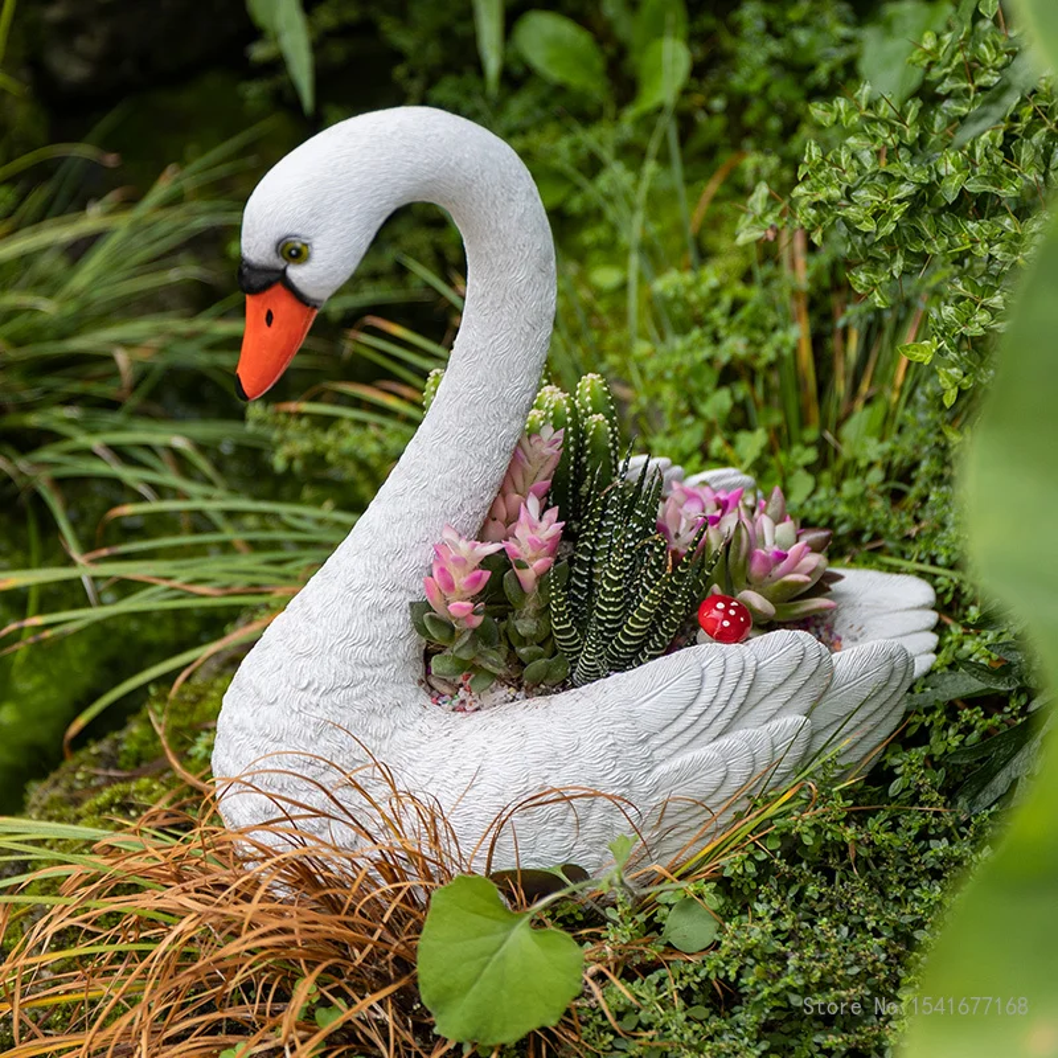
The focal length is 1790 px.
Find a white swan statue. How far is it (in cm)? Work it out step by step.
Location: (451, 478)
Edge pixels: (282, 160), (652, 858)
Apparent size = sqrt((652 - 282)^2 + (858 - 160)^2) = 790 px
Actual size: about 39.0 cm
Depth = focal length * actual size / apparent size = 1790 * 39.0 / 790 = 88.4 cm
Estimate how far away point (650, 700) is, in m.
0.872
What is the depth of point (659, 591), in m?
0.881
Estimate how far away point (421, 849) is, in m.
0.858
